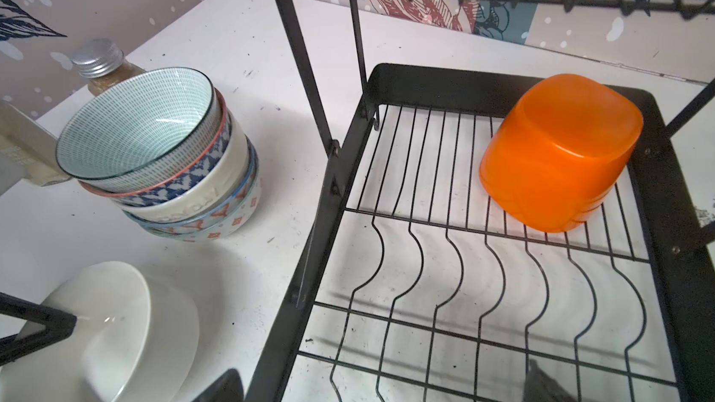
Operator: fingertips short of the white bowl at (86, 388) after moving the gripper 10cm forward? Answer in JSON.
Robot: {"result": false}
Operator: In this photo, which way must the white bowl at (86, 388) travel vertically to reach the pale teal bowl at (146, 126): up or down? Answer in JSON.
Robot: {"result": "up"}
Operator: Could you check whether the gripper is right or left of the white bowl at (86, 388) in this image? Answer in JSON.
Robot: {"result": "right"}
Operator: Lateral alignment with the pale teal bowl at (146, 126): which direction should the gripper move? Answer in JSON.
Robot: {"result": "left"}
